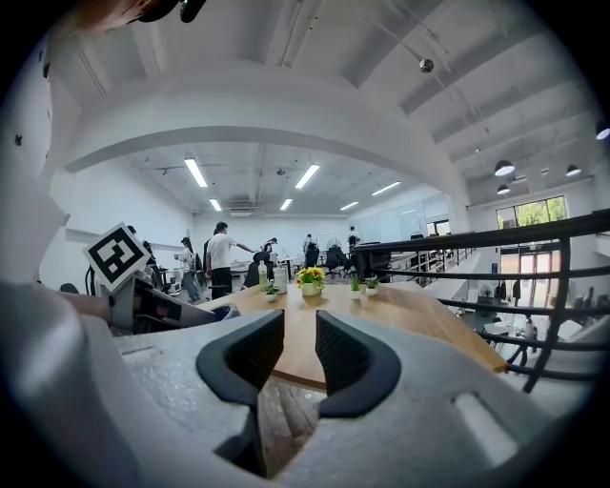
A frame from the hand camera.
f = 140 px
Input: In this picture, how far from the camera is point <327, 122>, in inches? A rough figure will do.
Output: The camera is 48 inches from point <327, 122>.
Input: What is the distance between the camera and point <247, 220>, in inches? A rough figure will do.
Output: It's 207 inches away.
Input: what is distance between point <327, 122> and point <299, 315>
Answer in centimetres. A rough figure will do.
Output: About 167 centimetres, straight-line.
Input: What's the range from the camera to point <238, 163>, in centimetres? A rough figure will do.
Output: That's 323 centimetres.
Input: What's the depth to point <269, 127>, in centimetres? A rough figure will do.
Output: It's 109 centimetres away.
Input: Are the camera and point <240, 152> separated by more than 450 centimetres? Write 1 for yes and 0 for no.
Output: 0
